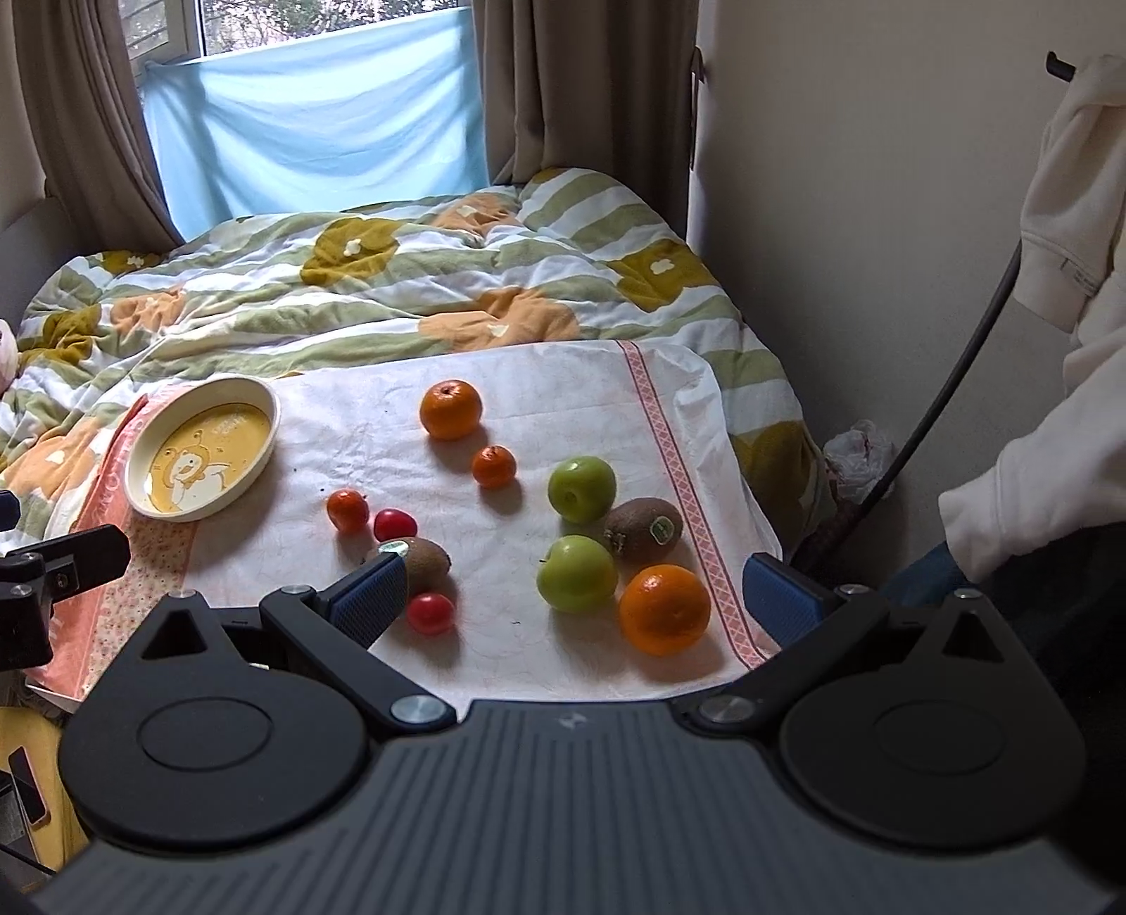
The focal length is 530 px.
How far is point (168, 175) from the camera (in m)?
1.219
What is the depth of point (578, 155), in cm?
129.1
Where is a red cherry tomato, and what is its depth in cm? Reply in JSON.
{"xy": [393, 522], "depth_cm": 39.5}
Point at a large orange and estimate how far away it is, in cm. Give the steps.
Position in the image: (666, 604)
Opposite edges: (631, 643), (697, 577)
Size in the image = √((697 - 631)² + (643 - 577)²) = 93 px
Real size ≈ 6.1 cm
Depth = focal length × real size / size in the image = 530 × 6.1 / 93 = 34.8 cm
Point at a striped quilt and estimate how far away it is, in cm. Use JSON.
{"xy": [564, 255], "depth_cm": 102.5}
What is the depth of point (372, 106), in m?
1.324
